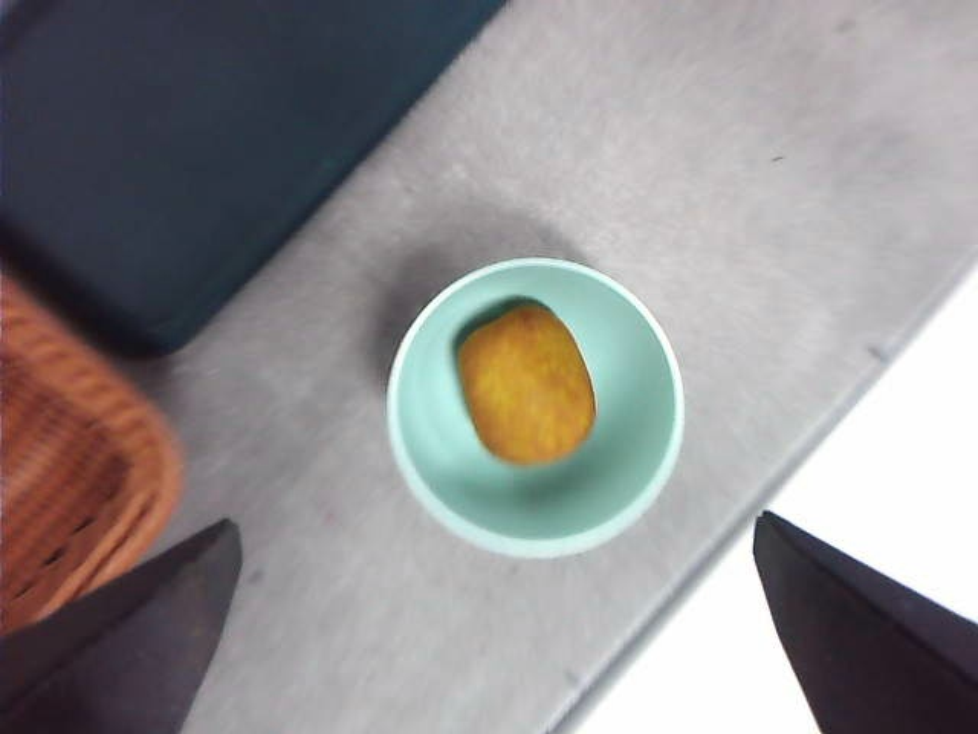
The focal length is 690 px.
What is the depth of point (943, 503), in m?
0.35
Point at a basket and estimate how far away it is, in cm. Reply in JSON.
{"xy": [89, 454], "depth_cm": 31.4}
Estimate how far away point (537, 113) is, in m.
0.34
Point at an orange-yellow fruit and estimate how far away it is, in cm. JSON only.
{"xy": [521, 363], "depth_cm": 29.2}
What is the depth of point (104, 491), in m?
0.32
